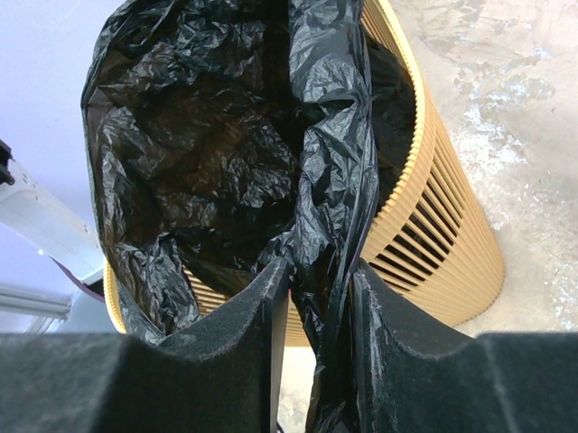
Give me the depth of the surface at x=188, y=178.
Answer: Roughly 13 inches.
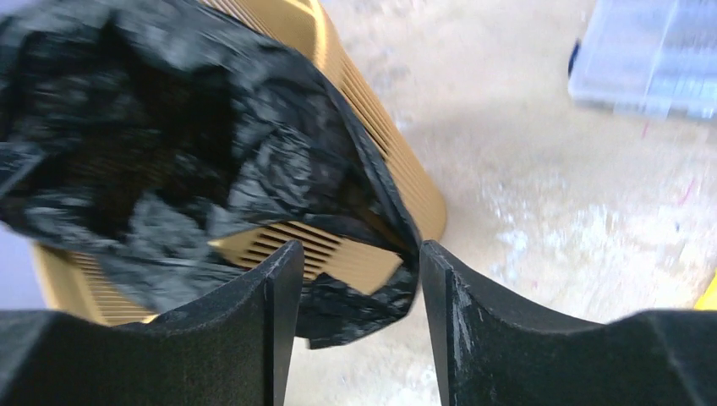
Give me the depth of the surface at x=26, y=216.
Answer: Roughly 9 inches.
